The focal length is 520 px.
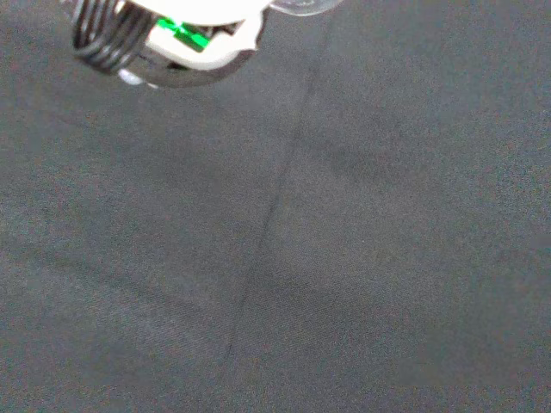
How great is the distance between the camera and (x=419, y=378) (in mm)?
233

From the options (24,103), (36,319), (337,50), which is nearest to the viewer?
(36,319)

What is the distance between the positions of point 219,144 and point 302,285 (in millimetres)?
78

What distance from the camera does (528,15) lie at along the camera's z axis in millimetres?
344

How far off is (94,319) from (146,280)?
0.03 metres

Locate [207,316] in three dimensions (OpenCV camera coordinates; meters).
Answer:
(-0.029, 0.046, 0.220)

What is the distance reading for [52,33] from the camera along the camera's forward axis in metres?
0.25

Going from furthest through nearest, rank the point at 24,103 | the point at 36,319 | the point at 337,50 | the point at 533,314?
the point at 337,50 > the point at 533,314 > the point at 24,103 > the point at 36,319

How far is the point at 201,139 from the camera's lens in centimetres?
25.1

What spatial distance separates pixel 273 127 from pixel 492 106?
135 mm

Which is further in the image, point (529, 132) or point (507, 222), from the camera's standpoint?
point (529, 132)

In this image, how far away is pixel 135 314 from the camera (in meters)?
0.21

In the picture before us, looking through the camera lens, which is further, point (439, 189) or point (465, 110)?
point (465, 110)

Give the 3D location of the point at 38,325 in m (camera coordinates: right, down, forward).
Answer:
(-0.091, 0.045, 0.202)

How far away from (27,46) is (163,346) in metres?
0.15

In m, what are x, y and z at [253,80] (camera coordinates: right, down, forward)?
(-0.013, -0.066, 0.271)

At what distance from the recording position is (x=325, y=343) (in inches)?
8.96

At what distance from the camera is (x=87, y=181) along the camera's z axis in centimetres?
22.9

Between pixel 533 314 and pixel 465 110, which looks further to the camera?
pixel 465 110

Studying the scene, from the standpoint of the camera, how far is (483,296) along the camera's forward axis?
0.26 m

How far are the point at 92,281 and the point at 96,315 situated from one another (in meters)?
0.01

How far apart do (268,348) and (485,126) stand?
17.9 cm

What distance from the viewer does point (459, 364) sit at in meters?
0.24
